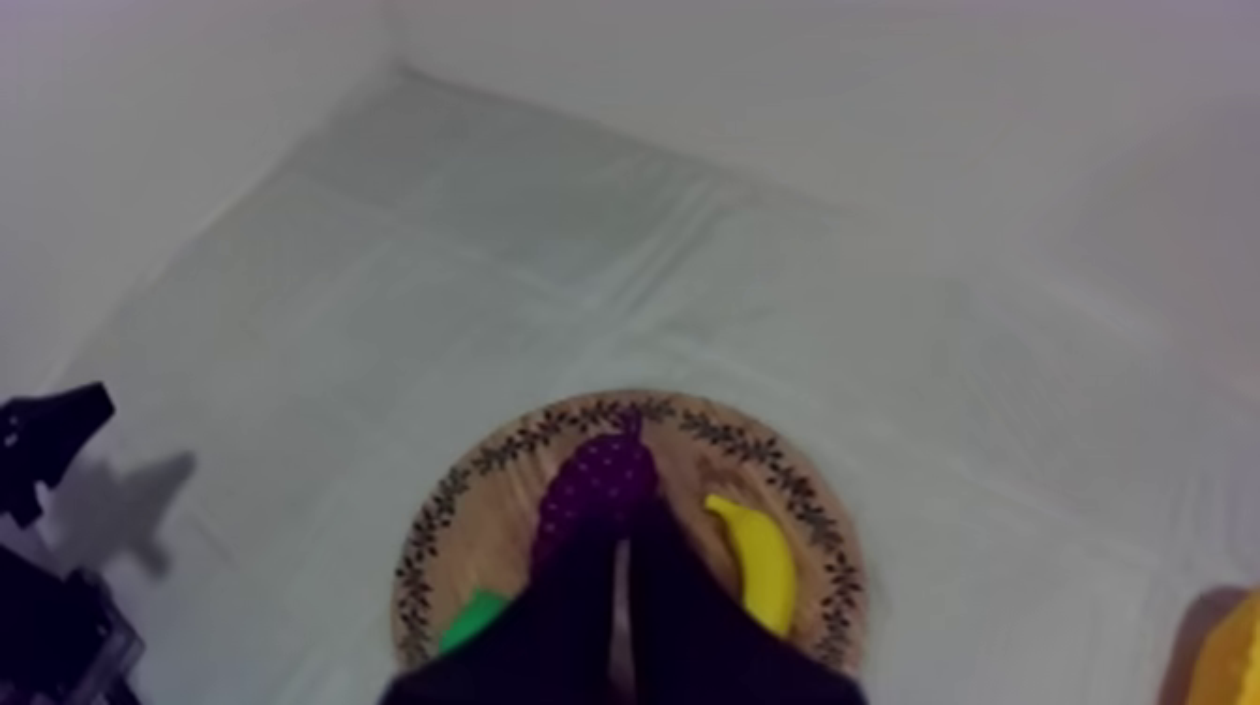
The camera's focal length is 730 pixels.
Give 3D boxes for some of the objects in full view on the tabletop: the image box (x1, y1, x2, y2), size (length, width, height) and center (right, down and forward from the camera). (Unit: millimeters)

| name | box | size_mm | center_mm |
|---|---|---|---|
| yellow object | [705, 495, 797, 638] | [107, 39, 40] | [82, 136, 453] |

